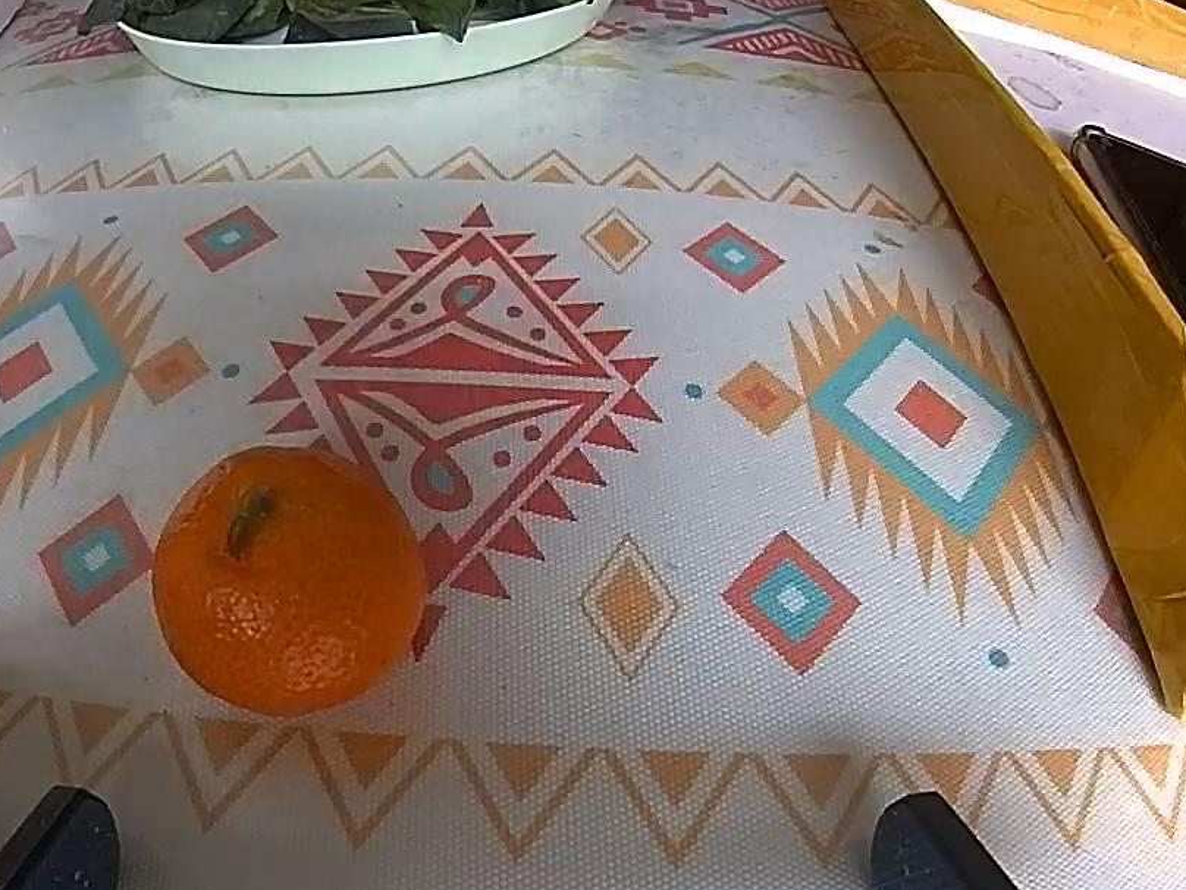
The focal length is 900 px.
What gripper opening do I need for the orange at <285, 567> (cm)? -> Around 3.5 cm
Find the distance between the orange at <285, 567> and the camera. (in cm) -> Around 10.4 cm
